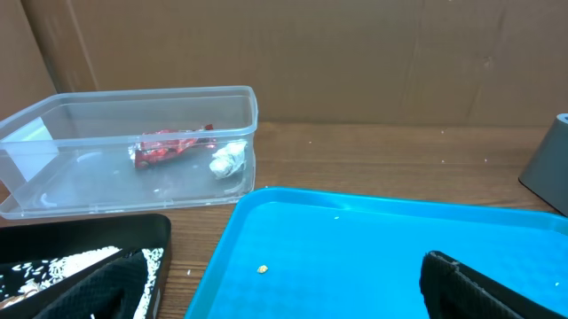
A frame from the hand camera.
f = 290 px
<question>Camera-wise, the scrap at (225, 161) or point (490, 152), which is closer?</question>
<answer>The scrap at (225, 161)</answer>
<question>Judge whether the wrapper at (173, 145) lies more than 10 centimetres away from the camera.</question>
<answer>Yes</answer>
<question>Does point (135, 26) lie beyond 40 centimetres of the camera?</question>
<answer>Yes</answer>
